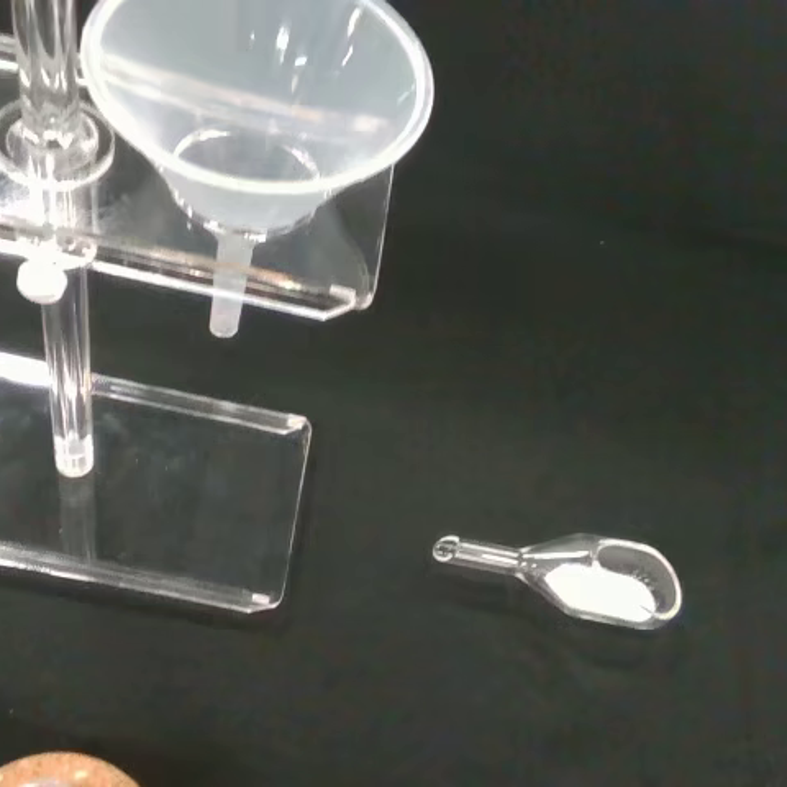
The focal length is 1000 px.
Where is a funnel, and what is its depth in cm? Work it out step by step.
Pixel: (264, 105)
Endpoints: (160, 171), (416, 38)
Size in the image = √((416 − 160)² + (171 − 38)²) = 288 px
True size ≈ 7.8 cm
Distance = focal length × true size ÷ size in the image = 1000 × 7.8 ÷ 288 = 27.1 cm
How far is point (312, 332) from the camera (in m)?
0.503
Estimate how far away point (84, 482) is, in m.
0.434
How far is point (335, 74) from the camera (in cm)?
28.1
